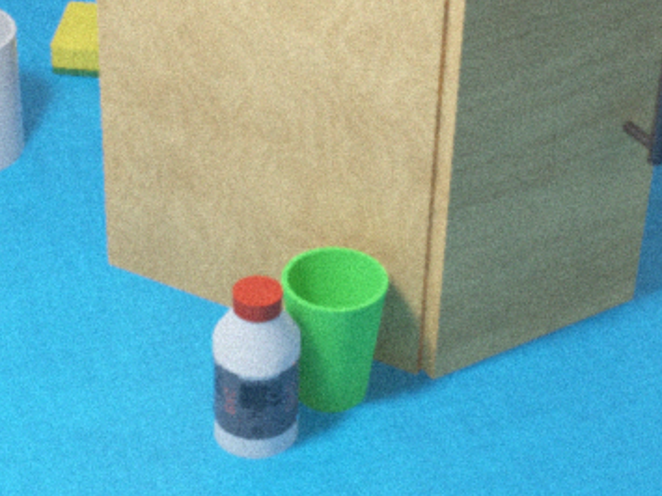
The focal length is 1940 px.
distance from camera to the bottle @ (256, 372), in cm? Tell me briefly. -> The bottle @ (256, 372) appears at a camera distance of 116.2 cm.
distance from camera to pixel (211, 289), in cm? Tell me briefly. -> Pixel (211, 289) appears at a camera distance of 132.2 cm.
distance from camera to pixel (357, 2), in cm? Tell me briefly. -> Pixel (357, 2) appears at a camera distance of 113.7 cm.
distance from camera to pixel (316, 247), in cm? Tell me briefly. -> Pixel (316, 247) appears at a camera distance of 125.5 cm.
